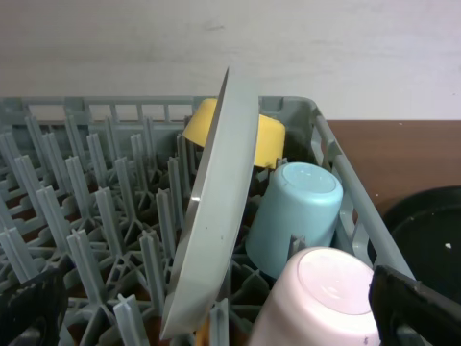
Operator: Please estimate how far the black tray located at (457, 225) lies ahead of the gripper tips along its pointing axis. A rough figure will do. Use a full sentence.
Robot: Ignoring sideways offset, the black tray located at (457, 225) is ahead of the fingertips along the gripper's pointing direction by 9 inches.
Operator: How far do the fingertips need to slide left or right to match up with the black tray located at (457, 225)? A rough figure will do. Use a full sentence.
Robot: Measured sideways from the fingers, the position of the black tray located at (457, 225) is 11 inches to the right.
